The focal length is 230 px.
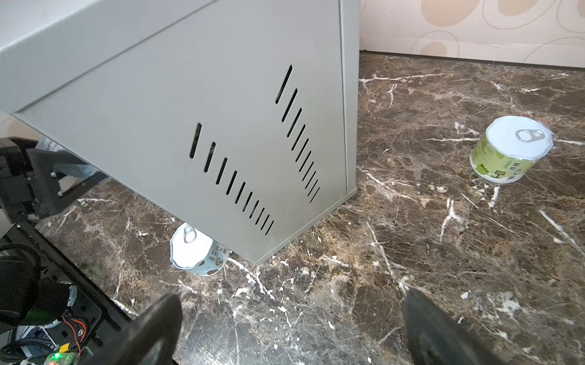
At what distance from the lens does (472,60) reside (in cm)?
49.1

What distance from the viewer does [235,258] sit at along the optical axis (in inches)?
15.73

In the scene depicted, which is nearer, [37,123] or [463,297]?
[37,123]

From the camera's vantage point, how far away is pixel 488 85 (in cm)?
44.8

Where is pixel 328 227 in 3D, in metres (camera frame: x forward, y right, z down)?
(0.387, 0.060, 0.070)

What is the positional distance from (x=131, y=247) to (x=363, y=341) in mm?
447

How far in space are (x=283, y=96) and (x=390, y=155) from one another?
1.016ft

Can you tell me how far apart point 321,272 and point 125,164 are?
0.971ft

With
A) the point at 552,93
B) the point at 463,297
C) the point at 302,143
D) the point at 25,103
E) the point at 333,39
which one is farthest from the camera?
the point at 552,93

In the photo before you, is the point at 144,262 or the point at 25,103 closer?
the point at 25,103

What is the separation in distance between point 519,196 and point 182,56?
0.467 metres

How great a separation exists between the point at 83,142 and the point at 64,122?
0.044ft

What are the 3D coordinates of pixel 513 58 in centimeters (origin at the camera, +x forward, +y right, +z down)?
(47.9, 47.5, -25.1)

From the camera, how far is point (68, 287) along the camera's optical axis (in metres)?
0.418

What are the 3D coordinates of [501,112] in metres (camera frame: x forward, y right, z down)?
(0.414, 0.385, -0.122)

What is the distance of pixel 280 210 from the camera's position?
0.301 metres

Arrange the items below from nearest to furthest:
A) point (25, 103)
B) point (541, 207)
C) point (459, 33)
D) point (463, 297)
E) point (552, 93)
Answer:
point (25, 103) → point (463, 297) → point (541, 207) → point (552, 93) → point (459, 33)

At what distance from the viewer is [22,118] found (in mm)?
105

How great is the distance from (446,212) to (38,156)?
52.0 cm

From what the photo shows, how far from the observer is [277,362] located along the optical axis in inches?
12.56

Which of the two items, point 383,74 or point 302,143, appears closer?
point 302,143

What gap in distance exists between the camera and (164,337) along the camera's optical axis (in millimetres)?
85

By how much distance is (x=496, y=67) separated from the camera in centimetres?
46.5
